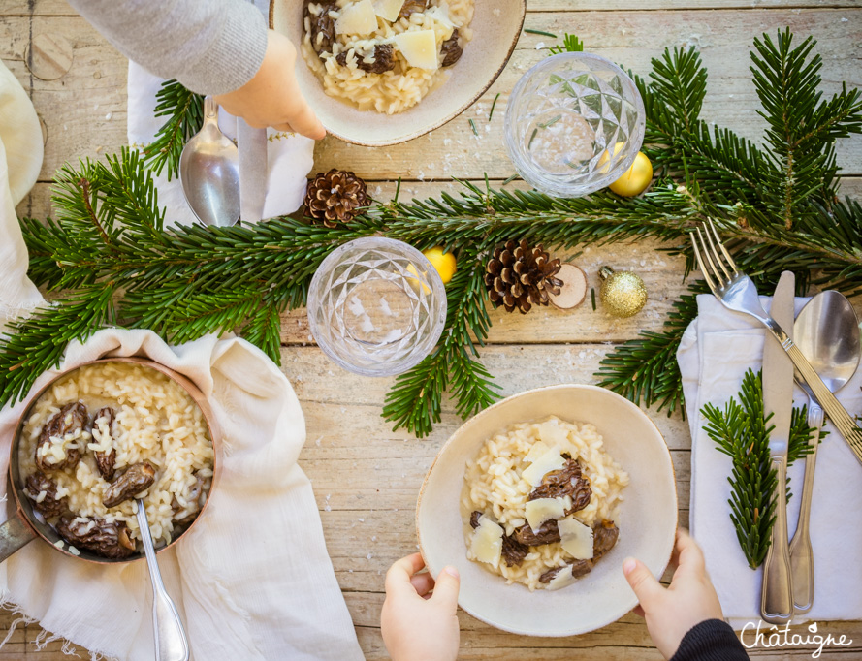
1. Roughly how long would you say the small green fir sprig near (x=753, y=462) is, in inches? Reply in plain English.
The length of the small green fir sprig near (x=753, y=462) is about 5 inches.
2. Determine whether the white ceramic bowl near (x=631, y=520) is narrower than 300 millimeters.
yes
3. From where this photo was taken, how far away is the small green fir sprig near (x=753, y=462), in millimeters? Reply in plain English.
From where the picture was taken, the small green fir sprig near (x=753, y=462) is about 515 millimeters away.
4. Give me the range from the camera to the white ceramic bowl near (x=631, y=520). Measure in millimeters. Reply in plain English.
In this image, the depth of the white ceramic bowl near (x=631, y=520) is roughly 541 millimeters.
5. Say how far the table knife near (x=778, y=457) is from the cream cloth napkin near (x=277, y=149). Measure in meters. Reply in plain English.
The real-world distance between the table knife near (x=778, y=457) and the cream cloth napkin near (x=277, y=149) is approximately 0.37 meters.
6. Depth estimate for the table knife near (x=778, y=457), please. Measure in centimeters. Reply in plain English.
The camera sees the table knife near (x=778, y=457) at a depth of 52 centimeters.
